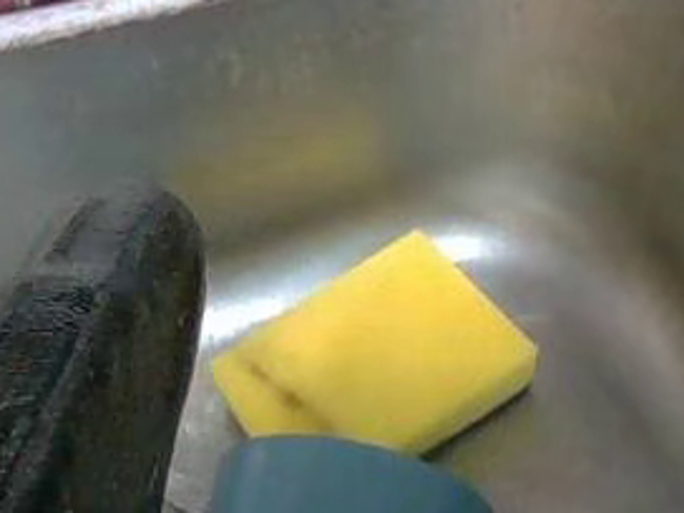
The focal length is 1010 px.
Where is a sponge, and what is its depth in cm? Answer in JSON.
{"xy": [401, 353], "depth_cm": 35.0}
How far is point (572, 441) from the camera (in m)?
0.346
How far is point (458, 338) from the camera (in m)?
0.351
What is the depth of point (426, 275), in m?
0.368
